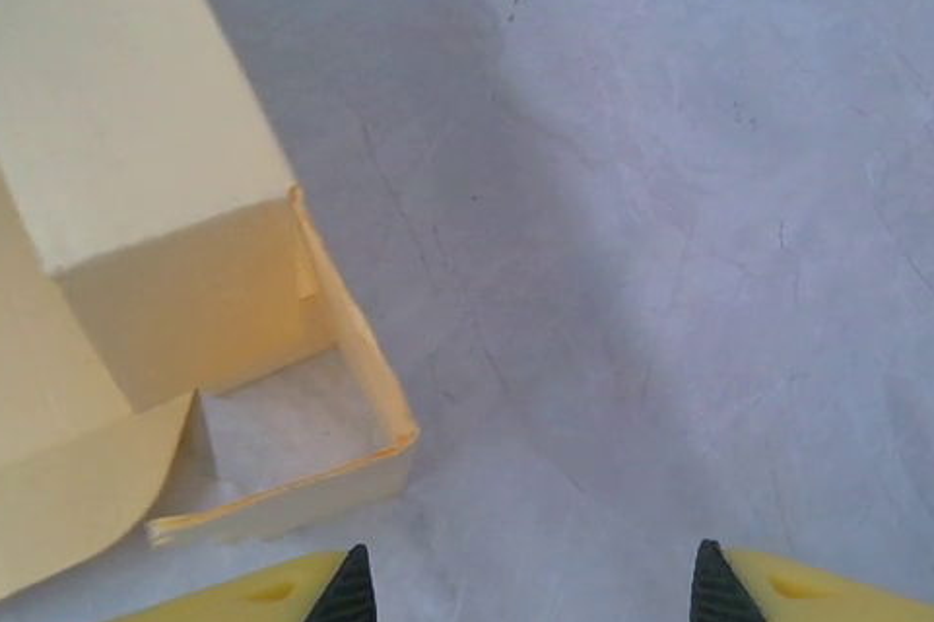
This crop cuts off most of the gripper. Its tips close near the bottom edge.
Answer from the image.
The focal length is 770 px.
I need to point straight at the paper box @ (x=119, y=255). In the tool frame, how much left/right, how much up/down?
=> 6.2 cm to the left; 2.9 cm up.
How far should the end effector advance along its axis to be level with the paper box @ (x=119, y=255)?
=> 3.8 cm.
